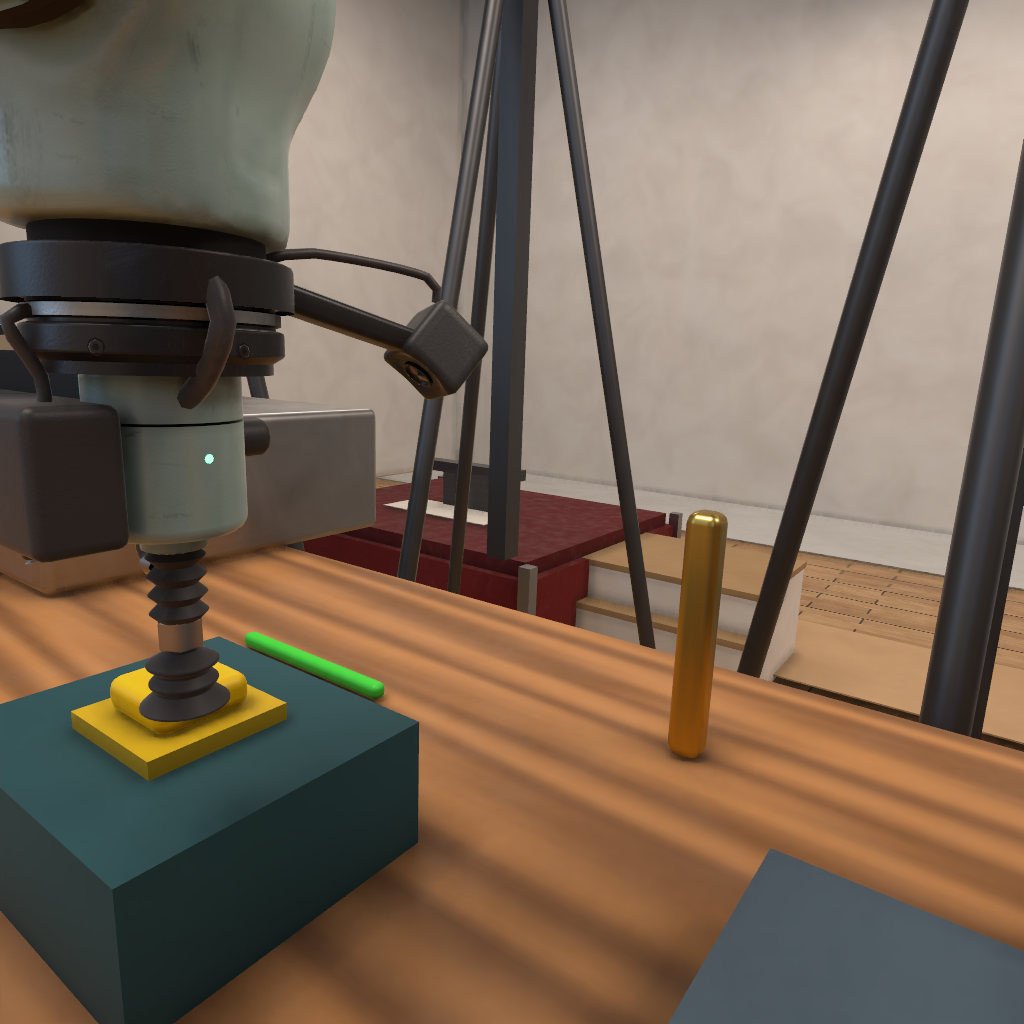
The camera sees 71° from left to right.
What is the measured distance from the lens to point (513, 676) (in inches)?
18.24

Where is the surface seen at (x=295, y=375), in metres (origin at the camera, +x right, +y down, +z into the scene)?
(-1.563, -0.986, 5.198)

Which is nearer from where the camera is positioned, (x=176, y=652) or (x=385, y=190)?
(x=176, y=652)

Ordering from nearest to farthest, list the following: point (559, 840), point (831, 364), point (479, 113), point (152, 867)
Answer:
point (152, 867) < point (559, 840) < point (831, 364) < point (479, 113)

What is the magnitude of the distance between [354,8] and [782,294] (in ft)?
11.972

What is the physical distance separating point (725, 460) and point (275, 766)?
5.288 m

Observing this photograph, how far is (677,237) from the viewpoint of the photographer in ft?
17.151

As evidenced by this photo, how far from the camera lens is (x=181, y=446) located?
0.603 feet

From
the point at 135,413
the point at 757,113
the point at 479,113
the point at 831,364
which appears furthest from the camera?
the point at 757,113

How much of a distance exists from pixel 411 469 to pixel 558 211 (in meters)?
2.453

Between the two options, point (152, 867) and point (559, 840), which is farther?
point (559, 840)

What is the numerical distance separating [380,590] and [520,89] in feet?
3.850

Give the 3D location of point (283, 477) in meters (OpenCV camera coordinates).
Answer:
(-0.233, -0.035, 0.735)

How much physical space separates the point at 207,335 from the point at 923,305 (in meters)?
5.099

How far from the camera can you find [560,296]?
231.00 inches

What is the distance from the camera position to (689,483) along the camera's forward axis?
5449mm

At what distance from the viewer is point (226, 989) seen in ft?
0.750

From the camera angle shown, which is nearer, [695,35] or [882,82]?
[882,82]

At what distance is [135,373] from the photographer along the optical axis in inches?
6.64

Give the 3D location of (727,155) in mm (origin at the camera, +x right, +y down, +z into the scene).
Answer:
(1479, -2446, 4940)

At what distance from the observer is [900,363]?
451.1 centimetres

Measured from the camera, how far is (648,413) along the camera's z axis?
556.3 cm

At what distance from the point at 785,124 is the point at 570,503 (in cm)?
336.9
